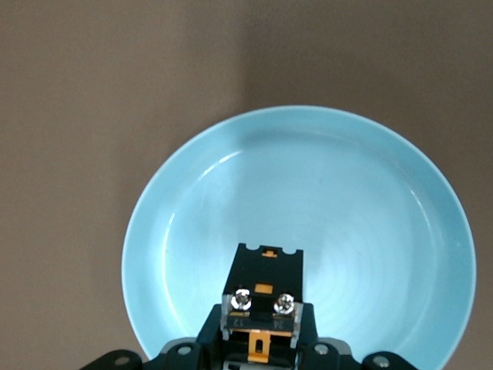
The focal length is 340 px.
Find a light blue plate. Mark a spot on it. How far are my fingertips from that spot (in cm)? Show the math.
Where the fingertips would meet: pixel (261, 335), depth: about 16.4 cm
Light blue plate: pixel (316, 179), depth: about 18.3 cm
Ahead = object depth - fingertip depth = 18.3 - 16.4 = 1.9 cm
Right of the fingertips: about 2.8 cm
Down from the fingertips: about -7.6 cm
Distance = sqrt(ahead^2 + right^2 + down^2) = sqrt(1.9^2 + 2.8^2 + (-7.6)^2) = 8.3 cm
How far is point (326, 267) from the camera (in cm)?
19.4
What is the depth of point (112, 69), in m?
0.18
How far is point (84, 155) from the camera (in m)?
0.19
